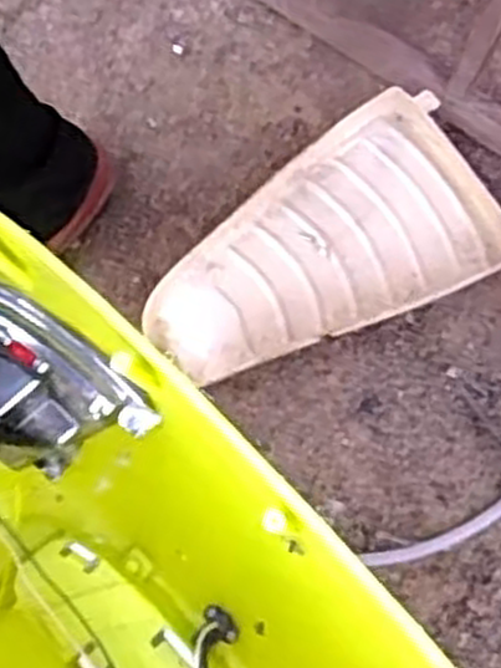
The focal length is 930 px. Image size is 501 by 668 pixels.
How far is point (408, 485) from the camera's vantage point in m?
0.739

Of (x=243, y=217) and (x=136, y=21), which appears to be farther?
(x=136, y=21)

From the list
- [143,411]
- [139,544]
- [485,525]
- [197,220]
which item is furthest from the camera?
[197,220]

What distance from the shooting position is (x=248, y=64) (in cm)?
83.1

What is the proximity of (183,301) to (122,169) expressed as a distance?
0.146 metres

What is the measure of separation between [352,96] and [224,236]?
0.180m

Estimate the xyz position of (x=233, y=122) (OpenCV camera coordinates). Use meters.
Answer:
(-0.016, -0.188, 0.818)

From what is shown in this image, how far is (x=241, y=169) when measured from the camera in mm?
806

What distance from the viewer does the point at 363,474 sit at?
753mm

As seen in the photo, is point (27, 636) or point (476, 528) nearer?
point (27, 636)

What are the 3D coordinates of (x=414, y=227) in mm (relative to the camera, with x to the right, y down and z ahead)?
(137, -89, 763)

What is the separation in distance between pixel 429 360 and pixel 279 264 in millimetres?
145

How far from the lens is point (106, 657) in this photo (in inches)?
18.71

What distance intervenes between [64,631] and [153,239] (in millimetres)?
390

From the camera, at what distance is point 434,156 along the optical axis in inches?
30.49

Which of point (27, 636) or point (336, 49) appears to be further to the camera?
point (336, 49)

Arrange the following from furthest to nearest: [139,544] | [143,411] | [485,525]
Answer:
[485,525] > [139,544] > [143,411]

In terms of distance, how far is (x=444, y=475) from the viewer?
732 millimetres

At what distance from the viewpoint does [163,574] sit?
1.674ft

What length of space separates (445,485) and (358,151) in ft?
0.933

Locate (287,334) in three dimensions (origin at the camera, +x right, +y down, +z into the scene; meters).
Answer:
(0.030, -0.001, 0.743)

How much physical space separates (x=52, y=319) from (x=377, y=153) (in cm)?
42.1

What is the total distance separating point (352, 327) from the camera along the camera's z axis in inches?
29.16
